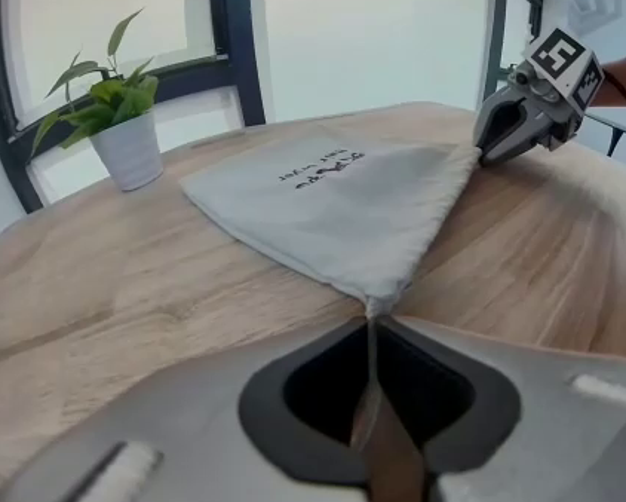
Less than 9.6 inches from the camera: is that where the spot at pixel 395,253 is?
Yes.
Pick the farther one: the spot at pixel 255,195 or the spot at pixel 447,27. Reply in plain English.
It's the spot at pixel 447,27.
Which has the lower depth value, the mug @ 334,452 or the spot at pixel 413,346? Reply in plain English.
The camera can't see the mug from here.
